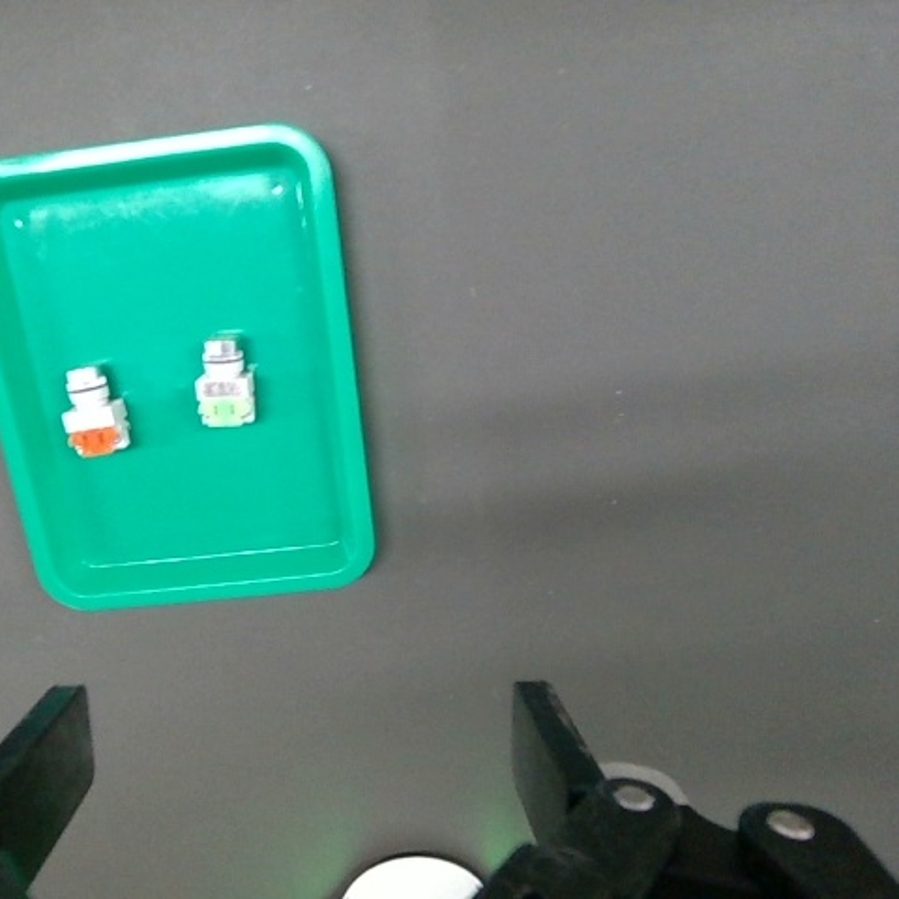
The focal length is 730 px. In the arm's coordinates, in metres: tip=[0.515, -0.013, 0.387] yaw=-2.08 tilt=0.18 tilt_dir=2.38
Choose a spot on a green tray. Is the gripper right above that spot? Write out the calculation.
Green tray: at (109, 257)
Where the gripper would land: (358, 411)
Offset right in the picture ~ -0.176 m
Offset up in the picture ~ 0.110 m
Picture right, in the arm's axes = (cos(yaw), sin(yaw)) = (cos(-2.08), sin(-2.08)) = (-0.487, -0.873)
Picture up, in the arm's axes = (-sin(yaw), cos(yaw)) = (0.873, -0.487)
Move = offset right * picture right + offset up * picture up = -0.176 * (-0.487, -0.873) + 0.110 * (0.873, -0.487) = (0.182, 0.100) m
New position = tip + move = (0.515, -0.013) + (0.182, 0.100) = (0.697, 0.087) m
Distance to move = sqrt(0.182**2 + 0.100**2) = 0.208 m
Lined up (within 0.02 m)? 0.208 >= 0.02, so no
